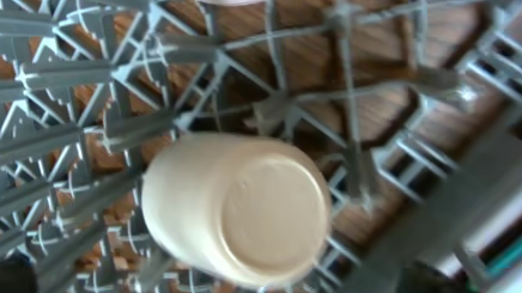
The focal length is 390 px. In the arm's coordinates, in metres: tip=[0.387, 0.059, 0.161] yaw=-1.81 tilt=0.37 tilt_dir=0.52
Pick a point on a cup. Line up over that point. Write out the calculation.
Cup: pixel (235, 208)
Spot straight below the gripper: (252, 204)
Offset right in the image ≈ -0.006 m
Offset up in the image ≈ -0.001 m
Image right, in the arm's axes = (cos(yaw), sin(yaw)) = (cos(-1.81), sin(-1.81)) = (-0.237, -0.972)
Image up, in the arm's axes = (-sin(yaw), cos(yaw)) = (0.972, -0.237)
Move = offset right × image right + offset up × image up = -0.006 × (-0.237, -0.972) + (-0.001) × (0.972, -0.237) = (0.000, 0.006) m
New position = tip + move = (0.387, 0.059) + (0.000, 0.006) = (0.387, 0.065) m
Distance to move = √(0.000² + 0.006²) = 0.006 m
Lined up before the move (within 0.02 m)? 0.006 < 0.02, so yes
